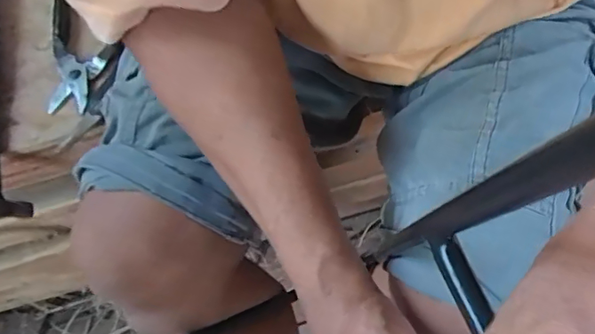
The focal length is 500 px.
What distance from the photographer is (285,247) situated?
278mm

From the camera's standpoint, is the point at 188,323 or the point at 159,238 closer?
the point at 159,238

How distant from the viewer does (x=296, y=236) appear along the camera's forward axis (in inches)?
10.89

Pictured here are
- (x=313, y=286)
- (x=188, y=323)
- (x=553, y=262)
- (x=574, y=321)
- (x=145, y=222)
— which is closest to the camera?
(x=574, y=321)

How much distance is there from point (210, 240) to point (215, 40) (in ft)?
0.531

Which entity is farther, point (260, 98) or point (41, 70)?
point (41, 70)

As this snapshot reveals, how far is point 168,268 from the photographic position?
383 mm

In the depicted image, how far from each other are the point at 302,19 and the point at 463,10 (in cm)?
11.6

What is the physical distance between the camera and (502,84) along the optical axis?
1.050 ft

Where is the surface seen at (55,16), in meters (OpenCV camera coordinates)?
(-0.246, -0.155, 0.591)

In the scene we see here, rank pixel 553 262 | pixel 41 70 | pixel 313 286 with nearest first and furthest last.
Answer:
1. pixel 553 262
2. pixel 313 286
3. pixel 41 70

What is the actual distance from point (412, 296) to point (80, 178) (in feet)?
0.903

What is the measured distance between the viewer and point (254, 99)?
0.299 metres

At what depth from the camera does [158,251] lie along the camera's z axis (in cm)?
37.5

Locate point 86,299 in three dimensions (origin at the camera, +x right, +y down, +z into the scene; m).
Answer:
(-0.306, 0.199, 0.794)

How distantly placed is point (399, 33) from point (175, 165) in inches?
7.21

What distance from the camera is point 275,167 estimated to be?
28.6 cm

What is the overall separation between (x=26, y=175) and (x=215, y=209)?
27.7cm

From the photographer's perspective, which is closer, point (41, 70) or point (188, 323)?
point (188, 323)

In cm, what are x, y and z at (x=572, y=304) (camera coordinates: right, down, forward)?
(8.7, 4.3, 14.4)

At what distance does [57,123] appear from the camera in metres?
0.540

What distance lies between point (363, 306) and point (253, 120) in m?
0.122

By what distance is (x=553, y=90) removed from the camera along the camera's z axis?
0.315m
